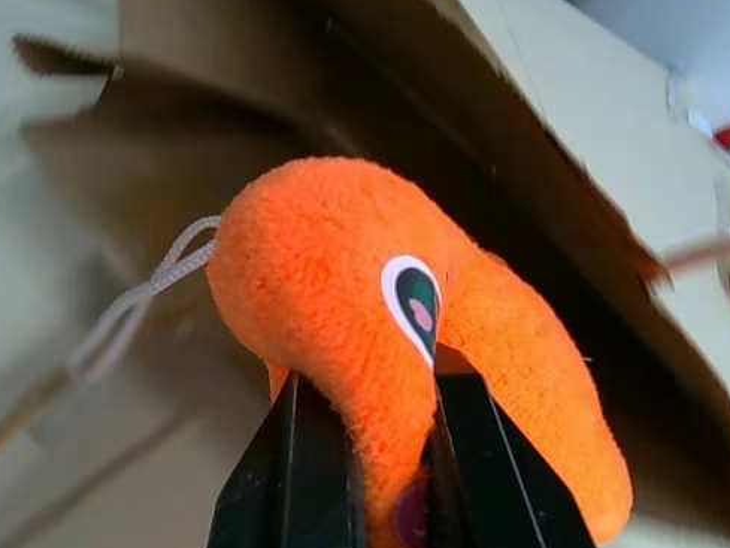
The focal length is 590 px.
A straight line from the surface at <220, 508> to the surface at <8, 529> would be 12.3 cm long.
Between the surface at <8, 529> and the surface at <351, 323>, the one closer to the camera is the surface at <351, 323>.
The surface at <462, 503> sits 6.0 cm from the camera.
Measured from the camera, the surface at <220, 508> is 6.2 cm away.
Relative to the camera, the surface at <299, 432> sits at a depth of 6.5 cm.
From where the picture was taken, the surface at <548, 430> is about 11.1 cm away.
